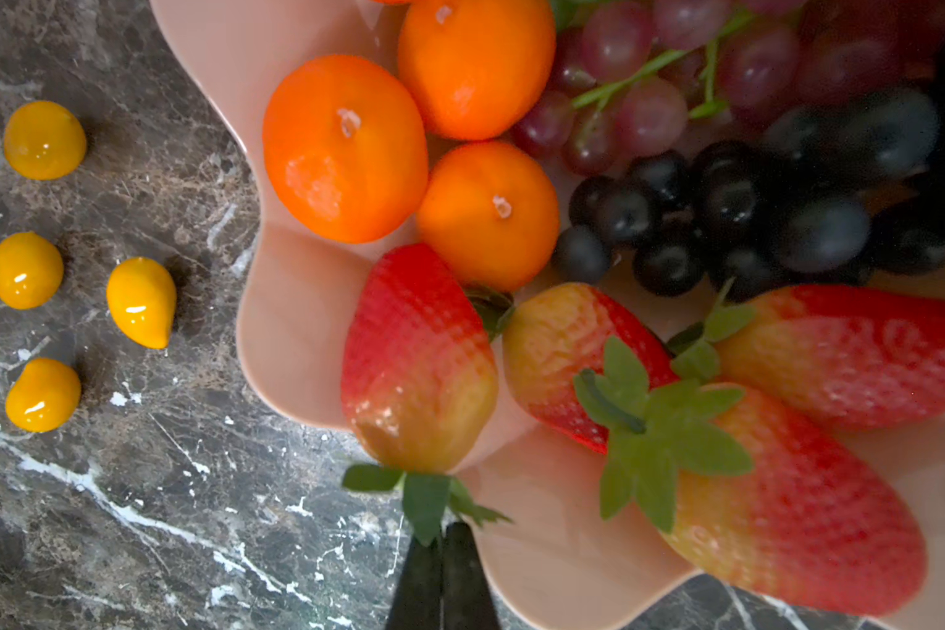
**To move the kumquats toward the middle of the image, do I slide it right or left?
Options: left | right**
right

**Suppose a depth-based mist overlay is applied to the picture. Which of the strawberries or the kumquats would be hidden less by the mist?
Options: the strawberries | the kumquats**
the strawberries

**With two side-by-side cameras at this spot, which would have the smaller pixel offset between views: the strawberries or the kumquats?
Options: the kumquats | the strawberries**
the kumquats

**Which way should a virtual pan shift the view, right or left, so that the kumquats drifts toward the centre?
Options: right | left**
left

